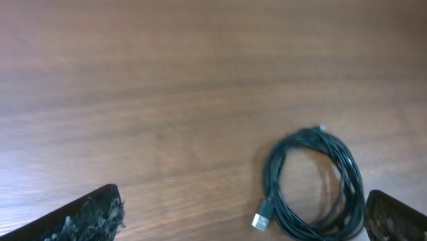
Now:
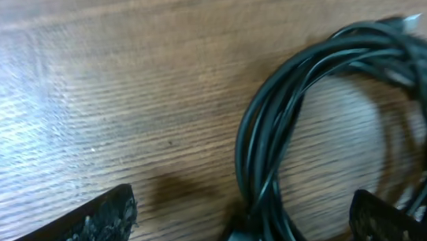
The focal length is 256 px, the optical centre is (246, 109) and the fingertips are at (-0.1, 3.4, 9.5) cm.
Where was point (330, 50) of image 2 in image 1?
[294, 137]
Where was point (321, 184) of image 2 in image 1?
[297, 194]
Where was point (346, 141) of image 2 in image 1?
[305, 176]
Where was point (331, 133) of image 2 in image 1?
[299, 172]
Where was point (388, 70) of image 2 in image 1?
[318, 146]
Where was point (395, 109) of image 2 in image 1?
[325, 164]
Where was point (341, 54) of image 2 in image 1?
[298, 139]
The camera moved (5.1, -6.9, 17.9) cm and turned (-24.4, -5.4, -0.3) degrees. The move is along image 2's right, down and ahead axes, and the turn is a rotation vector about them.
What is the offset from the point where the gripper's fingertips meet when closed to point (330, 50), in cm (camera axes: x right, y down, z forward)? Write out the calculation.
In image 1: (294, 137)
Lens distortion: small
With the camera's turn undone = (294, 137) rotated by (24.4, 5.4, 0.3) degrees = (323, 25)
Shift in y = 25 − 50 = -25 px
Pixels from centre = 25 − 109 = -84 px
Depth = (focal length × move down − pixels from centre × move ahead) / shift = (256 × (-6.9) − (-84) × 17.9) / (-25) = (-1766.4 − (-1503.6)) / (-25) = -262.8 / (-25) = 10.5 cm
Right of the camera = (x − centre x) × depth / focal length = (330 − 246) × 10.5 / 256 = 3.4 cm
Down from the camera = (y − centre y) × depth / focal length = (50 − 109) × 10.5 / 256 = -2.4 cm
From the fingertips = (right, down, depth) − fingertips = (3.4, -2.4, 10.5) − (-0.1, 3.4, 9.5) = (3.5, -5.8, 1.0) cm
Would closing now pinch that exact spot? no
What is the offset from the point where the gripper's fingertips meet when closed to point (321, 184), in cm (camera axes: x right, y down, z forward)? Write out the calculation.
In image 1: (297, 194)
Lens distortion: small
With the camera's turn undone = (297, 194) rotated by (24.4, 5.4, 0.3) degrees = (320, 83)
Shift in y = 83 − 184 = -101 px
Pixels from centre = 83 − 109 = -26 px
Depth = (focal length × move down − pixels from centre × move ahead) / shift = (256 × (-6.9) − (-26) × 17.9) / (-101) = (-1766.4 − (-465.4)) / (-101) = -1301 / (-101) = 12.9 cm
Right of the camera = (x − centre x) × depth / focal length = (321 − 246) × 12.9 / 256 = 3.8 cm
Down from the camera = (y − centre y) × depth / focal length = (184 − 109) × 12.9 / 256 = 3.8 cm
From the fingertips = (right, down, depth) − fingertips = (3.8, 3.8, 12.9) − (-0.1, 3.4, 9.5) = (3.9, 0.4, 3.4) cm
Would closing now pinch that exact spot? no
